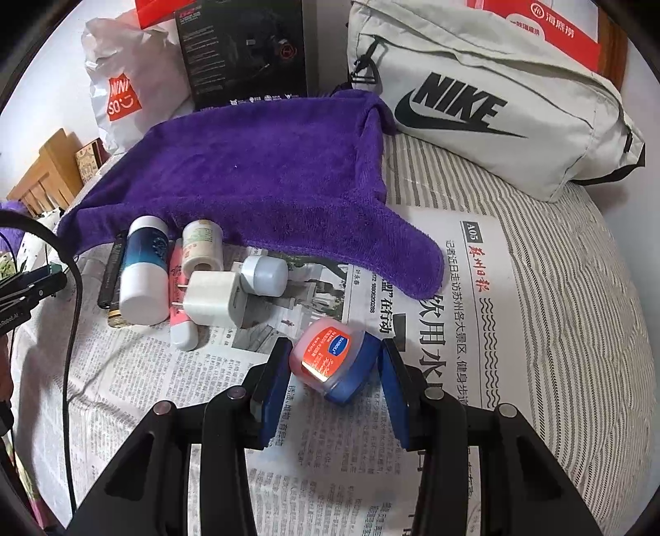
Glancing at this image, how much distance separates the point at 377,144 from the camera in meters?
0.186

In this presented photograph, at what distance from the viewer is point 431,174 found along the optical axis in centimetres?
21.8

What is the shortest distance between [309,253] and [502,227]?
0.535 feet

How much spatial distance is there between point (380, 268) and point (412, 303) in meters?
0.028

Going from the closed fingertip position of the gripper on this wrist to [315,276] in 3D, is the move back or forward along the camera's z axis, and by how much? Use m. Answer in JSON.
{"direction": "forward", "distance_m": 0.027}

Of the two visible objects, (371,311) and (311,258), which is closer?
(371,311)

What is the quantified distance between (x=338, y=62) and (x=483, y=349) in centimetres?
47.1

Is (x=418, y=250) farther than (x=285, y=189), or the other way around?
(x=285, y=189)

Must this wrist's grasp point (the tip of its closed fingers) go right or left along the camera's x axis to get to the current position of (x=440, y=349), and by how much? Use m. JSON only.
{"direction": "right", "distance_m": 0.056}

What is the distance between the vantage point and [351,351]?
0.102m

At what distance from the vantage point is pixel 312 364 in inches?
3.97

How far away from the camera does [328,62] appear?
32.3 centimetres

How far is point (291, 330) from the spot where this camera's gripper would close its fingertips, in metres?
0.028

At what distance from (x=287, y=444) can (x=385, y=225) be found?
122 mm

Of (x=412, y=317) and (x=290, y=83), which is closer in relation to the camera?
(x=412, y=317)

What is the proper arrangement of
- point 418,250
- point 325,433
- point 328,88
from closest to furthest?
point 325,433 < point 418,250 < point 328,88

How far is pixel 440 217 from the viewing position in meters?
0.175

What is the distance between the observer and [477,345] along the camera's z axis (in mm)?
124

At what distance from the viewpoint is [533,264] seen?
0.159 meters

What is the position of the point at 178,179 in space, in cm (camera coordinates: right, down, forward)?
(-17.1, -10.9, 22.1)

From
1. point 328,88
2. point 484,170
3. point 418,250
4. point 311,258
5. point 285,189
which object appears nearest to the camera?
point 418,250

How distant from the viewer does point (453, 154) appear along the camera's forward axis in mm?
244

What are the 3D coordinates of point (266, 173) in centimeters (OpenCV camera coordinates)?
(-6.4, -9.8, 21.2)

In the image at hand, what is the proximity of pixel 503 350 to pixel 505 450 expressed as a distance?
9.5 centimetres

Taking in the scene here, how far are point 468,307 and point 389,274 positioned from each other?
5.3cm

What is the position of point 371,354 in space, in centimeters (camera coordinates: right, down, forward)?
(1.5, 3.1, 10.3)

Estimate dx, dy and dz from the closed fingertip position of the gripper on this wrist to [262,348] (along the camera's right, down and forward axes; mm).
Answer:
(-41, 1, 2)
